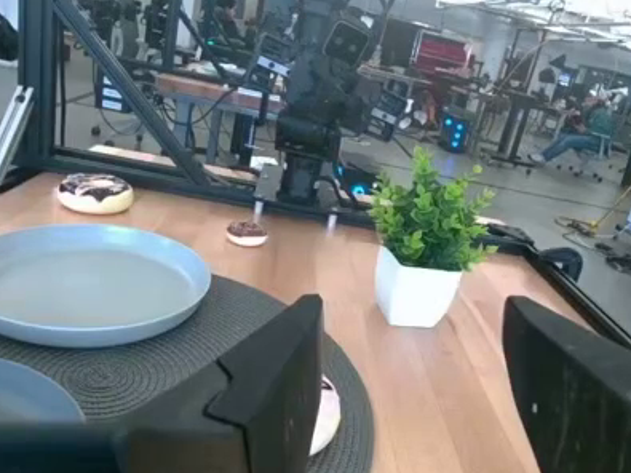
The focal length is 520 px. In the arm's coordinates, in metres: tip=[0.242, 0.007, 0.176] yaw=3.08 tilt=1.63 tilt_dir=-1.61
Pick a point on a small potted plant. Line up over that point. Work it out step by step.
Small potted plant: pixel (430, 243)
Going straight down, the gripper lands: below the picture
Error right in the picture: about 0.072 m
Error up in the picture: about 0.355 m
Picture right, in the arm's axes = (cos(yaw), sin(yaw)) = (cos(3.08), sin(3.08)) = (-0.998, 0.062)
Picture up, in the arm's axes = (-sin(yaw), cos(yaw)) = (-0.062, -0.998)
Move = error right * picture right + error up * picture up = 0.072 * (-0.998, 0.062) + 0.355 * (-0.062, -0.998) = (-0.094, -0.350) m
Goal = tip + move = (0.242, 0.007) + (-0.094, -0.350) = (0.148, -0.343) m
Length of the move = sqrt((-0.094)^2 + (-0.350)^2) = 0.362 m
Lined up to begin with (within 0.02 m)? 0.362 >= 0.02, so no
